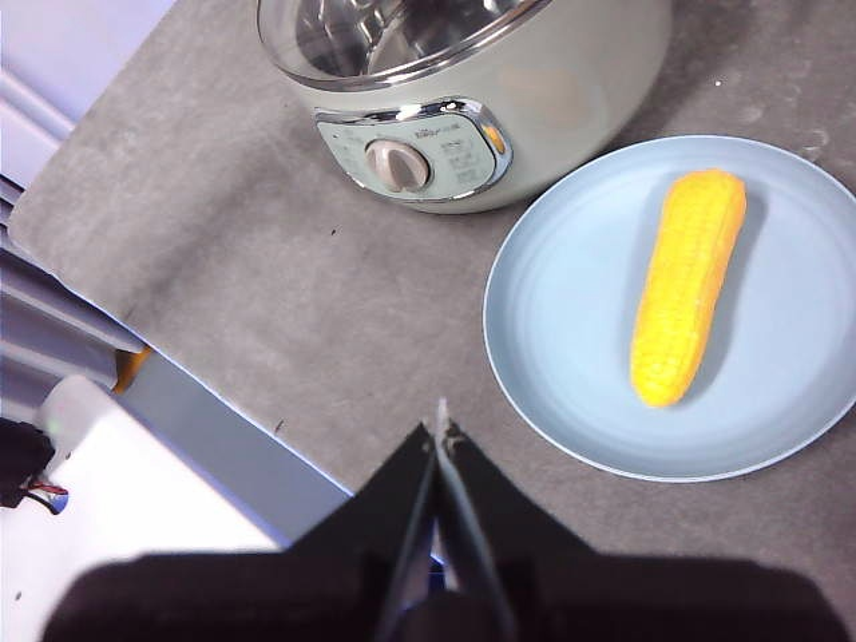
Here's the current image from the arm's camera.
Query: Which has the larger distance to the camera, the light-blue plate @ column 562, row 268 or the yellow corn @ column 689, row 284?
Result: the light-blue plate
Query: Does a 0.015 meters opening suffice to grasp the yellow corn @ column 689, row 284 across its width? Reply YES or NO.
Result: NO
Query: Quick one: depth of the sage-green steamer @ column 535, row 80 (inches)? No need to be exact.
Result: 12 inches
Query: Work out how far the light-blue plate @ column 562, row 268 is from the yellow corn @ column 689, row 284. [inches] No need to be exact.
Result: 4 inches
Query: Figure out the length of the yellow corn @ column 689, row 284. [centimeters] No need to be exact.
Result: 13 centimeters
